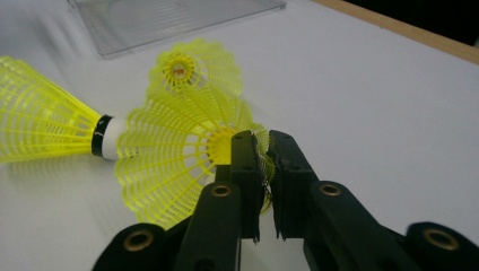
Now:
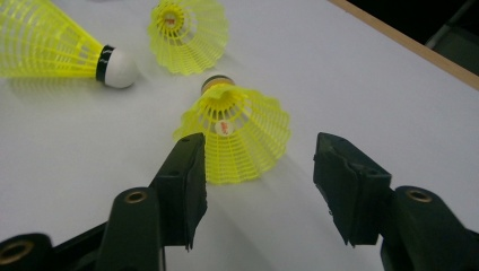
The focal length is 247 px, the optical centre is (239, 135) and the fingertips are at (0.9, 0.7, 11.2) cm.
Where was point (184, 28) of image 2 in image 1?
[195, 77]
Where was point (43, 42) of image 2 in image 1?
[30, 127]
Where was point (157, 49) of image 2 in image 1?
[165, 105]
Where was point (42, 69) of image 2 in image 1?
[34, 153]
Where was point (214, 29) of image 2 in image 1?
[225, 77]
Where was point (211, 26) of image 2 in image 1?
[222, 74]
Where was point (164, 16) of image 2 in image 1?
[172, 67]
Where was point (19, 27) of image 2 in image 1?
[2, 115]
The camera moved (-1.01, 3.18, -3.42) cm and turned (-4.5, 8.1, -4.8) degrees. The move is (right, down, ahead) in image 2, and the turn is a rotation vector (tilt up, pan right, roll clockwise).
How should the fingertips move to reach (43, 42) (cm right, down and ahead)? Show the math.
Same point in image 1: (30, 127)
Lens distortion: small
Corrected for the turn = (30, 127) rotated by (4.5, -8.1, 4.8) degrees = (-38, 83)
Disparity in x = -38 - 43 = -81 px
Pixels from centre = -38 - 239 = -277 px
Depth = (focal length · move right - pixels from centre · move ahead) / disparity = (247 · (-1.01) - (-277) · (-3.42)) / (-81) = (-249.47 - 947.34) / (-81) = -1196.81 / (-81) = 14.8 cm
Right of the camera ≈ -11.9 cm
Down from the camera ≈ -5.7 cm
Offset = (right, down, depth) - fingertips = (-11.9, -5.7, 14.8) - (0.9, 0.7, 11.2) = (-12.8, -6.4, 3.6) cm
If I closed now, would that point be between the fingertips? no
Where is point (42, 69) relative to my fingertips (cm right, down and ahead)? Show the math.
Same point in image 1: (34, 153)
Lens distortion: small
Corrected for the turn = (34, 153) rotated by (4.5, -8.1, 4.8) degrees = (-33, 113)
Disparity in x = -33 - 42 = -75 px
Pixels from centre = -33 - 239 = -272 px
Depth = (focal length · move right - pixels from centre · move ahead) / disparity = (247 · (-1.01) - (-272) · (-3.42)) / (-75) = (-249.47 - 930.24) / (-75) = -1179.71 / (-75) = 15.7 cm
Right of the camera ≈ -12.7 cm
Down from the camera ≈ -4.3 cm
Offset = (right, down, depth) - fingertips = (-12.7, -4.3, 15.7) - (0.9, 0.7, 11.2) = (-13.6, -5.0, 4.5) cm
If I closed now, would that point be between the fingertips? no
